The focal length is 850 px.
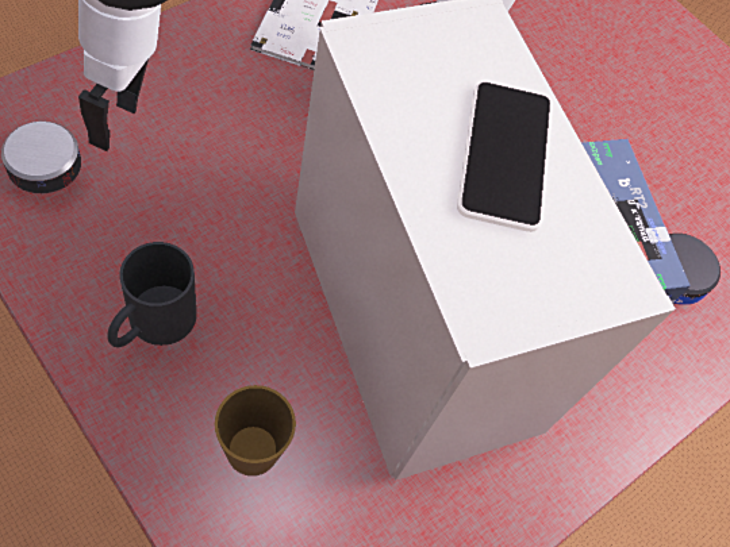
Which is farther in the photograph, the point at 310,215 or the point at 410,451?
the point at 310,215

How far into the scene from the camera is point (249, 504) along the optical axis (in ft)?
2.788

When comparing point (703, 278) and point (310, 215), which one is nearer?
point (310, 215)

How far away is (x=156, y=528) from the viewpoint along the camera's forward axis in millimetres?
825

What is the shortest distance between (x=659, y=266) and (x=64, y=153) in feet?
2.156

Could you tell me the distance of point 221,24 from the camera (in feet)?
3.767

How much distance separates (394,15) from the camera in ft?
2.543

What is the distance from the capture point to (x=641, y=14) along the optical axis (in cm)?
127.6

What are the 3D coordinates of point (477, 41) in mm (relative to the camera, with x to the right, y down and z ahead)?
(102, -211, 775)

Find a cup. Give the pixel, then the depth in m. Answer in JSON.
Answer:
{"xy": [254, 428], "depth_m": 0.883}

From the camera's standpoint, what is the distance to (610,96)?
1187 millimetres

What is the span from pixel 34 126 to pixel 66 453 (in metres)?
0.969

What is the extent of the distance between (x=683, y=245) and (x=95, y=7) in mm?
717

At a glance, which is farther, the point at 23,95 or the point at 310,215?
the point at 23,95

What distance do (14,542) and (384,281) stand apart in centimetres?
126.0

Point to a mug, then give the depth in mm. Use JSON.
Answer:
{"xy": [156, 284], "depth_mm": 939}

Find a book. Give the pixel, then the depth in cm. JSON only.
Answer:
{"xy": [312, 3], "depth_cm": 117.9}

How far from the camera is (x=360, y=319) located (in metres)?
0.855

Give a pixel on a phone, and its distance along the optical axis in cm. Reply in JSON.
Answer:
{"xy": [506, 157], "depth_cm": 70.5}

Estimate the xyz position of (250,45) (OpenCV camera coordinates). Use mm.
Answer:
(-152, -303, 1127)

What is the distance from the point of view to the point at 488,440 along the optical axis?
0.867 meters
